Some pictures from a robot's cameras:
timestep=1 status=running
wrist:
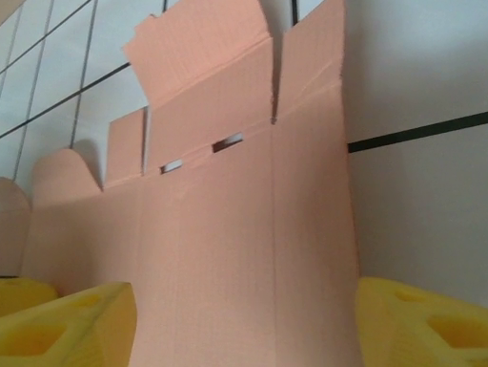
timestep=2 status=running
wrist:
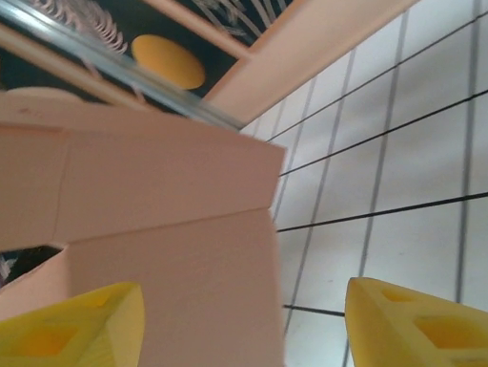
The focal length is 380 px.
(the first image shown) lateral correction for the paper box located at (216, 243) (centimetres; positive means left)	1.1
